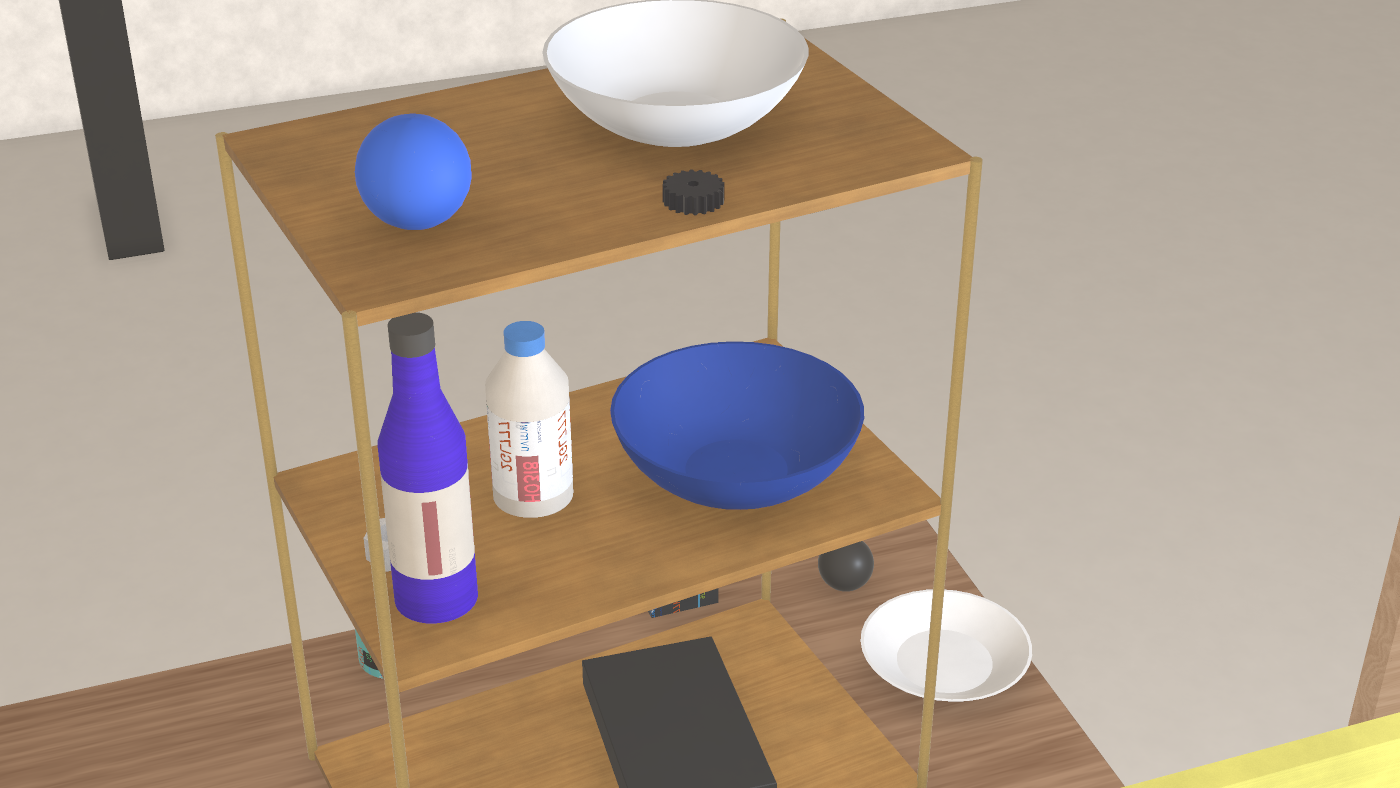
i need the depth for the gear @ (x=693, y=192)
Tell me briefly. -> Roughly 1.3 m.
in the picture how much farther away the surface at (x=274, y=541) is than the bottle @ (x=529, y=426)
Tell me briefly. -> Just about 2.0 m.
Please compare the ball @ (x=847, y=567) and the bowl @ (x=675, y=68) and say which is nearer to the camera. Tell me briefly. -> The bowl, it seems.
